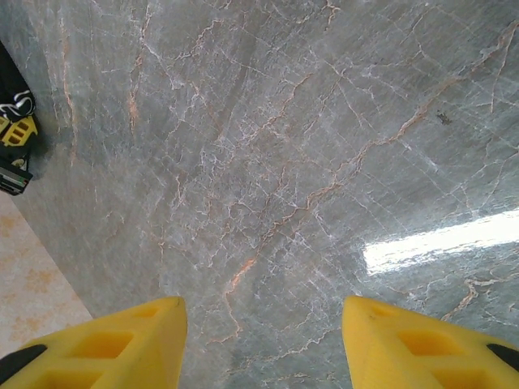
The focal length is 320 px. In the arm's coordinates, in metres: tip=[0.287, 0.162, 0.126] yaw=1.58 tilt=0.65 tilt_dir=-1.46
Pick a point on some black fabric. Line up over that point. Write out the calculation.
Black fabric: pixel (17, 99)
Spot straight below the gripper: (387, 177)
Offset right in the picture ≈ -0.419 m
Offset up in the picture ≈ -0.011 m (as if seen from straight overhead; perspective puts the point's pixel above the landing spot)
Picture right, in the arm's axes = (cos(yaw), sin(yaw)) = (cos(1.58), sin(1.58)) = (-0.009, 1.000)
Picture up, in the arm's axes = (-sin(yaw), cos(yaw)) = (-1.000, -0.009)
Move = offset right × picture right + offset up × picture up = -0.419 × (-0.009, 1.000) + (-0.011) × (-1.000, -0.009) = (0.015, -0.419) m
Goal = tip + move = (0.287, 0.162) + (0.015, -0.419) = (0.302, -0.257) m
Length of the move = √(0.015² + (-0.419)²) = 0.419 m
Lined up before the move (within 0.02 m)? 0.419 ≥ 0.02, so no
